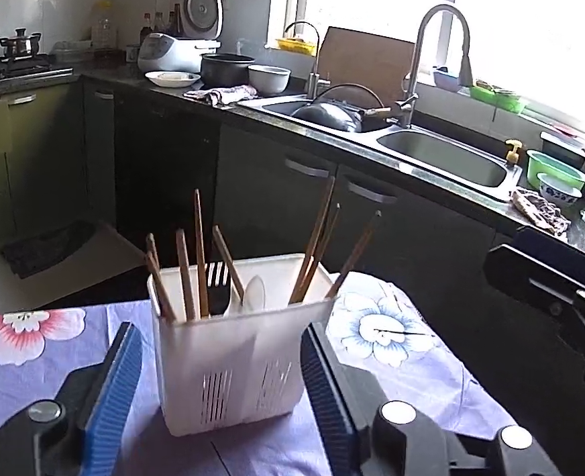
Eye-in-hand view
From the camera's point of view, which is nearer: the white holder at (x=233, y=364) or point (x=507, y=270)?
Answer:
I'd say point (x=507, y=270).
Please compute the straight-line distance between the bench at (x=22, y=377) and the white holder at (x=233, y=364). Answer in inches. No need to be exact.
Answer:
Roughly 10in in a straight line.
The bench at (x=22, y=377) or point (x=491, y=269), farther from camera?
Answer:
The bench at (x=22, y=377) is more distant.
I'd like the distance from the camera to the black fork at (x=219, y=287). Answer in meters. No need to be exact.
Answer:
The camera is 0.34m from the black fork at (x=219, y=287).
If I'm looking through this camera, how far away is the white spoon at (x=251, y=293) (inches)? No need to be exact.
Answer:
It's about 13in away.
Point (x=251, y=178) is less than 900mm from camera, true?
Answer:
Nope.
